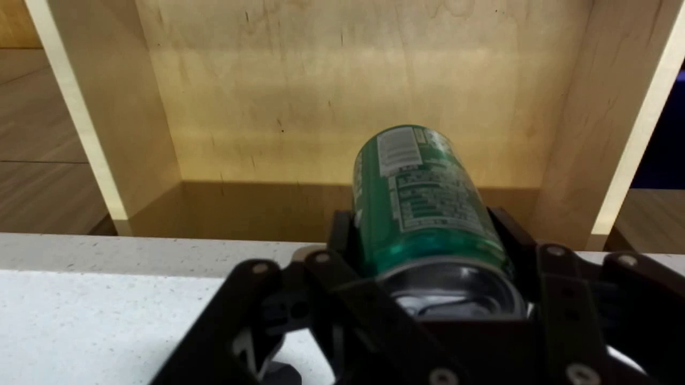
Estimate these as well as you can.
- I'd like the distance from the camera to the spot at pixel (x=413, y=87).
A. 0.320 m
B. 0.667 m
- A
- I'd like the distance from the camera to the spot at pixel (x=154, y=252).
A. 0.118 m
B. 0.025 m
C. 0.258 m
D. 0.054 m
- C
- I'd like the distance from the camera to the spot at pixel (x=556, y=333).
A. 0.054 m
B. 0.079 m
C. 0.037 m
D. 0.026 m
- B
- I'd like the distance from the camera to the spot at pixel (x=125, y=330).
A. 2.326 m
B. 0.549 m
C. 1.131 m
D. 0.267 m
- D
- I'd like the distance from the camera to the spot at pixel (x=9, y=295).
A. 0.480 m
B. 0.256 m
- B
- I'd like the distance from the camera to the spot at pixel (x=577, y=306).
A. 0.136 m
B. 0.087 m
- B
